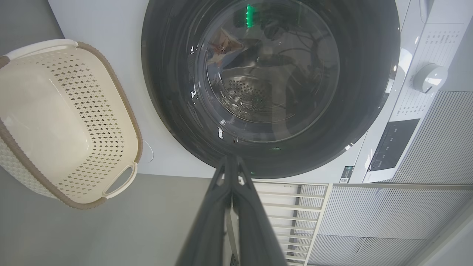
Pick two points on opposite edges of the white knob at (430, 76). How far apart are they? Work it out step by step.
True size ≈ 4.7 cm
Opposite edges: (423, 92), (437, 65)
Size in pixels = sqrt((437 - 423)^2 + (92 - 65)^2) = 30 px
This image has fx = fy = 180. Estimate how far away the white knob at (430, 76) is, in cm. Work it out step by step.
Depth = focal length * true size / size in pixels = 180 * 4.7 / 30 = 28.2 cm
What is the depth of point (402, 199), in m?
0.67
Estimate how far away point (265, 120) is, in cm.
41.7
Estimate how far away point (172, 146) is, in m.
0.48
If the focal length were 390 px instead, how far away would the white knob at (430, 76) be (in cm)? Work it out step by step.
Depth = focal length * true size / size in pixels = 390 * 4.7 / 30 = 61.1 cm
